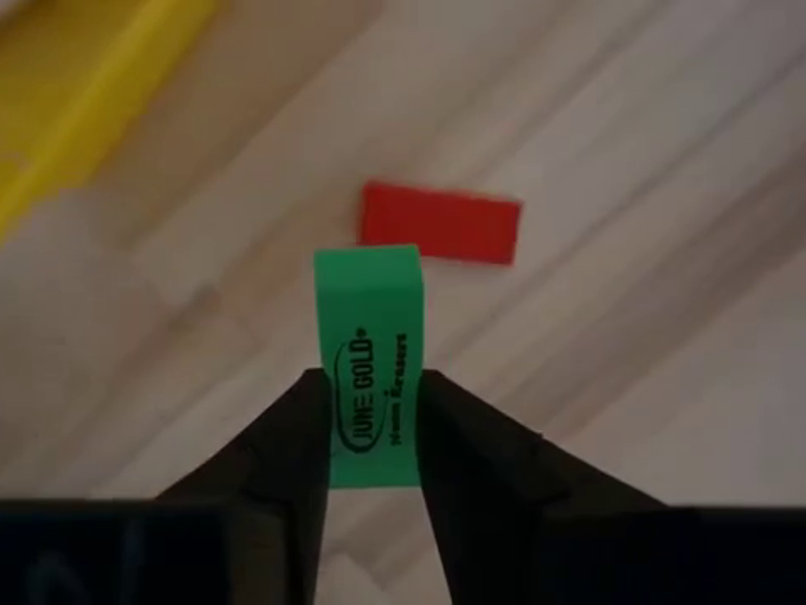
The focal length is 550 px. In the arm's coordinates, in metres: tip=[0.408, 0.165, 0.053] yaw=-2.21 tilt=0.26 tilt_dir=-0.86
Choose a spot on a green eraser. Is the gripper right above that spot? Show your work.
Green eraser: at (368, 378)
Spot straight below the gripper: (381, 402)
Error right in the image ≈ -0.004 m
Error up in the image ≈ 0.007 m
Image right, in the arm's axes = (cos(yaw), sin(yaw)) = (cos(-2.21), sin(-2.21)) = (-0.597, -0.803)
Image up, in the arm's axes = (-sin(yaw), cos(yaw)) = (0.803, -0.597)
Move = error right × image right + error up × image up = -0.004 × (-0.597, -0.803) + 0.007 × (0.803, -0.597) = (0.008, -0.001) m
Goal = tip + move = (0.408, 0.165) + (0.008, -0.001) = (0.416, 0.164) m
Distance to move = √(0.008² + (-0.001)²) = 0.008 m
Lined up (within 0.02 m)? 0.008 < 0.02, so yes
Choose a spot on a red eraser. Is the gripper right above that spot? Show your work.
Red eraser: at (439, 222)
Spot straight below the gripper: (381, 402)
Error right in the image ≈ 0.026 m
Error up in the image ≈ 0.039 m
Image right, in the arm's axes = (cos(yaw), sin(yaw)) = (cos(-2.21), sin(-2.21)) = (-0.597, -0.803)
Image up, in the arm's axes = (-sin(yaw), cos(yaw)) = (0.803, -0.597)
Move = error right × image right + error up × image up = 0.026 × (-0.597, -0.803) + 0.039 × (0.803, -0.597) = (0.016, -0.044) m
Goal = tip + move = (0.408, 0.165) + (0.016, -0.044) = (0.424, 0.121) m
Distance to move = √(0.016² + (-0.044)²) = 0.047 m
Lined up (within 0.02 m)? 0.047 ≥ 0.02, so no
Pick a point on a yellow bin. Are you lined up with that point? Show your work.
Yellow bin: at (9, 116)
Spot straight below the gripper: (381, 402)
Error right in the image ≈ -0.097 m
Error up in the image ≈ 0.068 m
Image right, in the arm's axes = (cos(yaw), sin(yaw)) = (cos(-2.21), sin(-2.21)) = (-0.597, -0.803)
Image up, in the arm's axes = (-sin(yaw), cos(yaw)) = (0.803, -0.597)
Move = error right × image right + error up × image up = -0.097 × (-0.597, -0.803) + 0.068 × (0.803, -0.597) = (0.113, 0.037) m
Goal = tip + move = (0.408, 0.165) + (0.113, 0.037) = (0.521, 0.202) m
Distance to move = √(0.113² + 0.037²) = 0.119 m
Lined up (within 0.02 m)? 0.119 ≥ 0.02, so no
